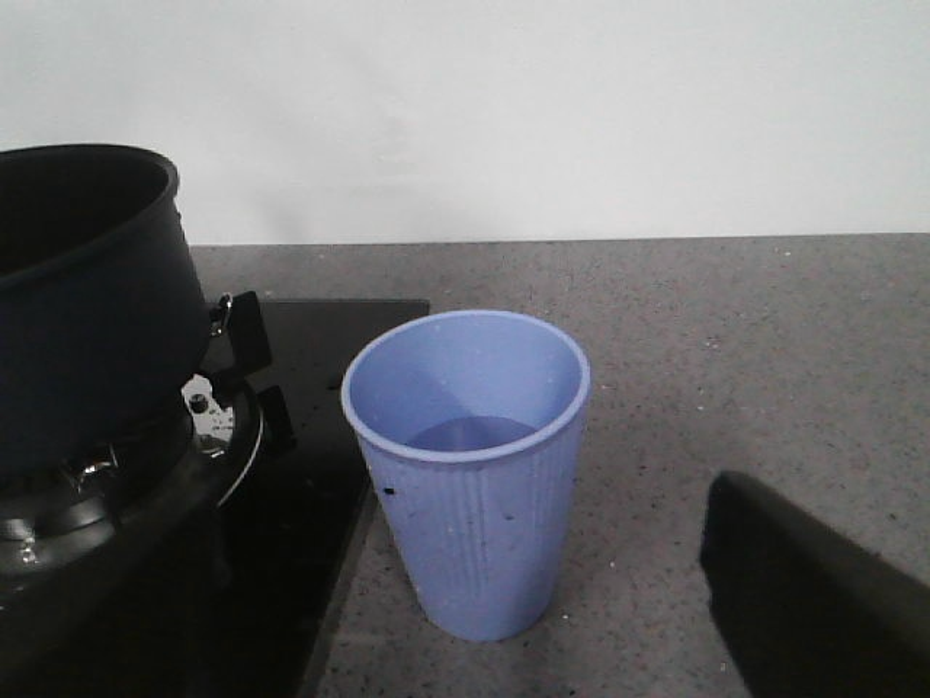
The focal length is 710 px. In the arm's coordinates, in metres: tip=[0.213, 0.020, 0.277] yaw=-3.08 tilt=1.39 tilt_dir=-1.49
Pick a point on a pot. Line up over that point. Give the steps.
Pot: pixel (80, 298)
Spot straight below the gripper: below the image
Error right in the image ≈ -0.139 m
Error up in the image ≈ 0.143 m
Image right, in the arm's axes = (cos(yaw), sin(yaw)) = (cos(-3.08), sin(-3.08)) = (-0.998, -0.062)
Image up, in the arm's axes = (-sin(yaw), cos(yaw)) = (0.062, -0.998)
Move = error right * image right + error up * image up = -0.139 * (-0.998, -0.062) + 0.143 * (0.062, -0.998) = (0.148, -0.134) m
Goal = tip + move = (0.213, 0.020) + (0.148, -0.134) = (0.361, -0.114) m
Length of the move = sqrt(0.148^2 + (-0.134)^2) = 0.200 m
Already lined up (within 0.02 m)? 0.200 >= 0.02, so no
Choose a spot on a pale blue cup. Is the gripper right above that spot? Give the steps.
Pale blue cup: pixel (474, 466)
Spot straight below the gripper: below the image
Error right in the image ≈ -0.005 m
Error up in the image ≈ 0.072 m
Image right, in the arm's axes = (cos(yaw), sin(yaw)) = (cos(-3.08), sin(-3.08)) = (-0.998, -0.062)
Image up, in the arm's axes = (-sin(yaw), cos(yaw)) = (0.062, -0.998)
Move = error right * image right + error up * image up = -0.005 * (-0.998, -0.062) + 0.072 * (0.062, -0.998) = (0.009, -0.072) m
Goal = tip + move = (0.213, 0.020) + (0.009, -0.072) = (0.222, -0.052) m
Length of the move = sqrt(0.009^2 + (-0.072)^2) = 0.073 m
Lined up (within 0.02 m)? 0.073 >= 0.02, so no
